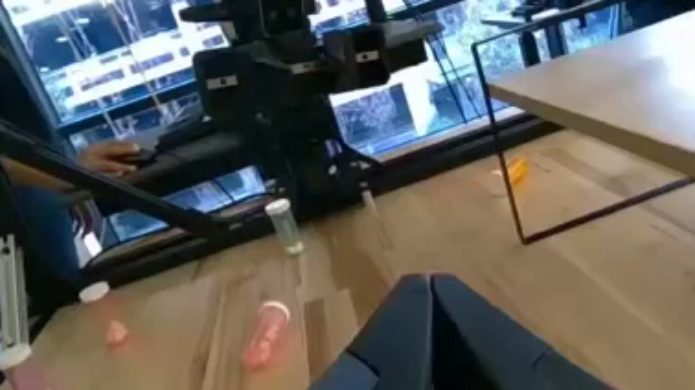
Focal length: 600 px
1. What distance separates the spot at pixel <11, 32> from the camera (meters)?
3.304 metres
2. Does the spot at pixel <355, 59> appear deeper in the image than the spot at pixel <54, 328>? True or false?
false
3. How much distance separates the camera from the spot at pixel <627, 276> (meters)?
0.429 metres
